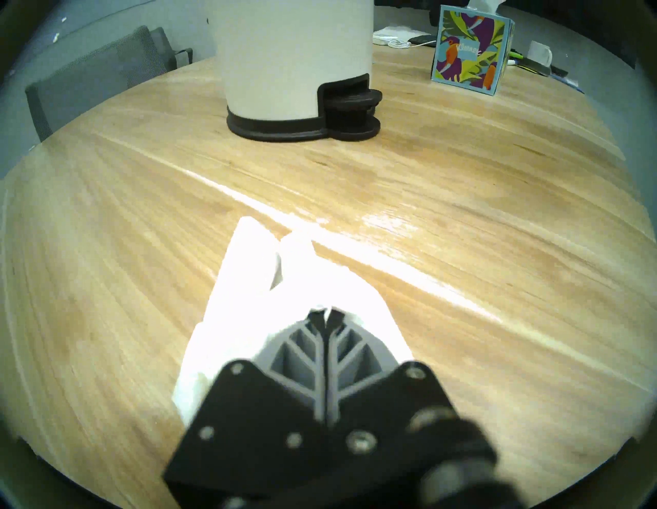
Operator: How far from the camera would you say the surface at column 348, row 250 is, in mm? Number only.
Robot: 150
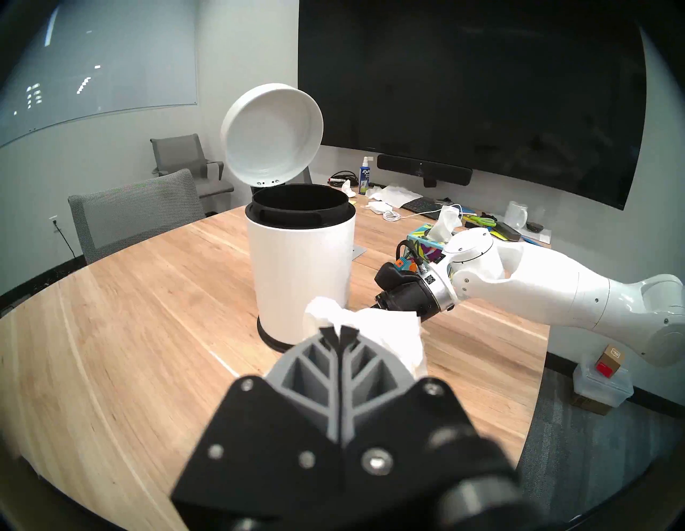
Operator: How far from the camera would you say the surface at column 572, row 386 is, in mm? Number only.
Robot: 1184
